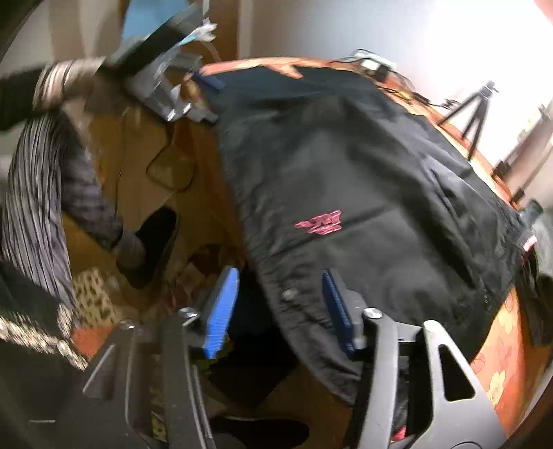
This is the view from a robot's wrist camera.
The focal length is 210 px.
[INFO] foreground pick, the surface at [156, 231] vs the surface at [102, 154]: The surface at [156, 231]
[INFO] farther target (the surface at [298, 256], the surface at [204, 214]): The surface at [204, 214]
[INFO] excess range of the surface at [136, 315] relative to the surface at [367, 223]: 9 inches
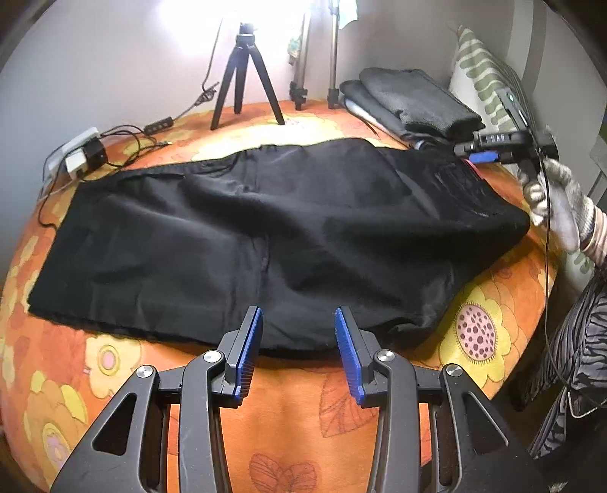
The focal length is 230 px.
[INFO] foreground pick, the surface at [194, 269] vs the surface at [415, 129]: The surface at [194, 269]
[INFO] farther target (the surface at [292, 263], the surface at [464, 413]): The surface at [292, 263]
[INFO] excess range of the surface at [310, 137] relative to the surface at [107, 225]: 6 inches
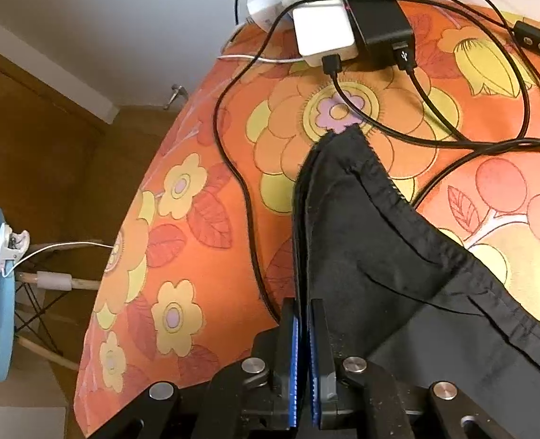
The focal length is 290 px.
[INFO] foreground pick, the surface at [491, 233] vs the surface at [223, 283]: The surface at [491, 233]
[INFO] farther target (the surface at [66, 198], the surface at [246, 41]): The surface at [66, 198]
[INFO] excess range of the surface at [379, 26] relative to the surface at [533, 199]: 2 inches
